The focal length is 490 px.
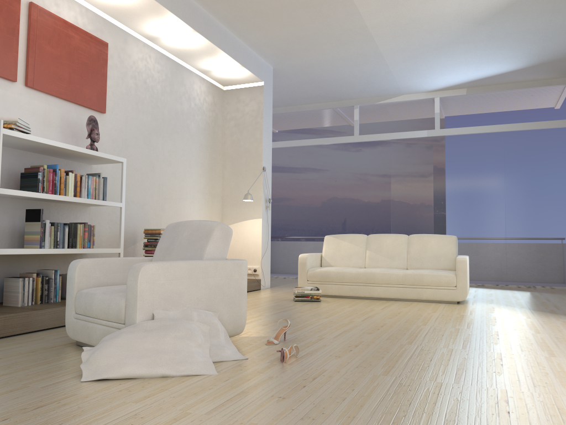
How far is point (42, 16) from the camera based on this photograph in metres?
4.64

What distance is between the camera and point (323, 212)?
14.7 metres

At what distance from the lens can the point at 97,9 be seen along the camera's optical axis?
211 inches

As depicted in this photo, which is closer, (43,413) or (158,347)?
(43,413)

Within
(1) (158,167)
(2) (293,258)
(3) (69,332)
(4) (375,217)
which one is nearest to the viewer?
(3) (69,332)

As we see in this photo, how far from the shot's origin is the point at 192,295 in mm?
3037

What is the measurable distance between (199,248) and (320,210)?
11.5 m

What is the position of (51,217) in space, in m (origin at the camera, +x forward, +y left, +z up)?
(4.75, 2.24, -0.05)

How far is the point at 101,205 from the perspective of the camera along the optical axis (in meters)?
5.07

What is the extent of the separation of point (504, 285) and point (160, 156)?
6.19 m

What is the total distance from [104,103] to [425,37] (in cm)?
438

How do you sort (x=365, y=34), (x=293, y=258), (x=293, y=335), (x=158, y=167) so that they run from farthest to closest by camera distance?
(x=293, y=258) > (x=365, y=34) > (x=158, y=167) > (x=293, y=335)

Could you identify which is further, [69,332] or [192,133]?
[192,133]

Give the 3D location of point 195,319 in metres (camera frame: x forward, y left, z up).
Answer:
(2.96, 0.53, -0.65)

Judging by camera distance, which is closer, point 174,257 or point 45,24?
point 174,257

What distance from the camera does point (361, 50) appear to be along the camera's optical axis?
23.9ft

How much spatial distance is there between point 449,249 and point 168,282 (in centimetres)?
461

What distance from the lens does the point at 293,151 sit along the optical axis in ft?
47.8

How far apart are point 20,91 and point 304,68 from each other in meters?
4.70

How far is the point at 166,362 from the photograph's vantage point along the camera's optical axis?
2.54 m

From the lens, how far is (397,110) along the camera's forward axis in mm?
10209

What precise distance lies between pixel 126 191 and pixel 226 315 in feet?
10.0

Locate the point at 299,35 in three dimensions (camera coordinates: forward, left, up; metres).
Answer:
(6.80, -0.23, 2.45)
